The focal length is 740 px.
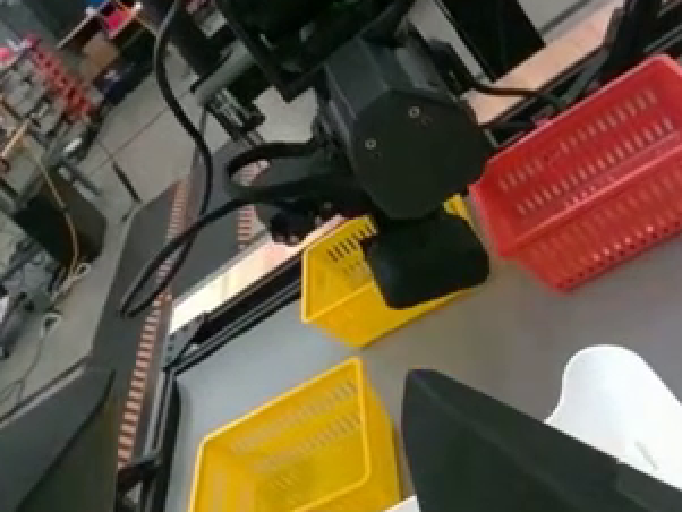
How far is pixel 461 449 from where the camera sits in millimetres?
90

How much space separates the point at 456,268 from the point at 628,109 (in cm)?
22.7

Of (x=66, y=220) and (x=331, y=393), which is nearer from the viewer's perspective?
(x=331, y=393)

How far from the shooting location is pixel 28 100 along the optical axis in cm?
452.0

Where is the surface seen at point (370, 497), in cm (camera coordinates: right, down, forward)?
(1.6, 14.6, 45.2)

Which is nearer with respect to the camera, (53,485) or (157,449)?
(53,485)

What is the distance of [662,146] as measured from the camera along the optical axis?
0.574 metres

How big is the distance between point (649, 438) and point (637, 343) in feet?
0.451

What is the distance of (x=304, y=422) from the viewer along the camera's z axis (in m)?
0.554

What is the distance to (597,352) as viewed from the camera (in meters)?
0.340

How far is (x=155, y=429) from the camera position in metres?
0.697

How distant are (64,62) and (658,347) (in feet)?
15.709

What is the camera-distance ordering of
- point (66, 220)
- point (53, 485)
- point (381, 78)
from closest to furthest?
1. point (53, 485)
2. point (381, 78)
3. point (66, 220)

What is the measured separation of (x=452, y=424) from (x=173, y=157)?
477.1 cm

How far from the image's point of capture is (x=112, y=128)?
15.738ft

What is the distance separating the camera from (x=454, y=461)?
91 mm

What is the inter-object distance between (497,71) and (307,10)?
0.763 metres

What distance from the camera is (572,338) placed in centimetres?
50.3

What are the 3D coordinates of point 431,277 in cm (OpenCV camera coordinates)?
(4.8, 1.2, 42.6)

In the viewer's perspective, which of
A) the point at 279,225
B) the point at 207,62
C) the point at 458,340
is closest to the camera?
the point at 279,225

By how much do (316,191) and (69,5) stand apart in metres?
4.796

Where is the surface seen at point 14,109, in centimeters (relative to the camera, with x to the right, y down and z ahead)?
(-210.5, -95.5, 447.1)
